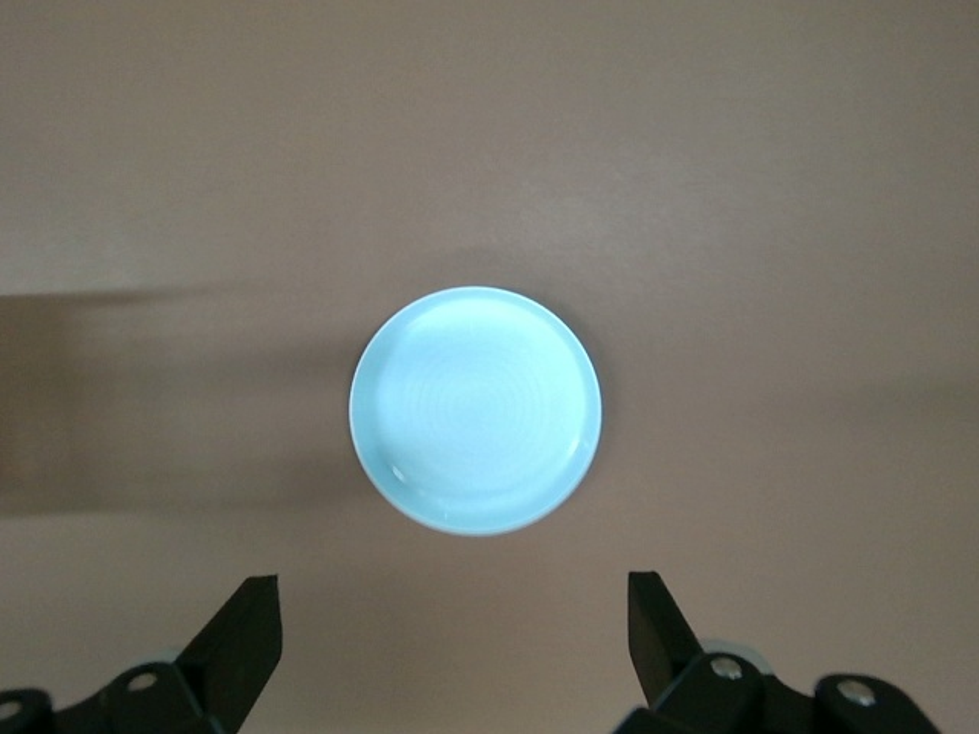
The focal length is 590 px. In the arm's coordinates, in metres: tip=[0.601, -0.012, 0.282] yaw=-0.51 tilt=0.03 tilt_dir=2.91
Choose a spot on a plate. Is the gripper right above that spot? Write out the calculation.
Plate: at (476, 412)
Spot straight below the gripper: (486, 402)
Gap right in the picture: about -0.007 m
Gap up in the picture: about -0.008 m
Picture right, in the arm's axes = (cos(yaw), sin(yaw)) = (cos(-0.51), sin(-0.51)) = (0.873, -0.488)
Picture up, in the arm's axes = (-sin(yaw), cos(yaw)) = (0.488, 0.873)
Move = gap right * picture right + gap up * picture up = -0.007 * (0.873, -0.488) + (-0.008) * (0.488, 0.873) = (-0.010, -0.004) m
Target = tip + move = (0.601, -0.012) + (-0.010, -0.004) = (0.591, -0.016) m
Length of the move = sqrt((-0.010)^2 + (-0.004)^2) = 0.011 m
Lined up (within 0.02 m)? 0.011 < 0.02, so yes
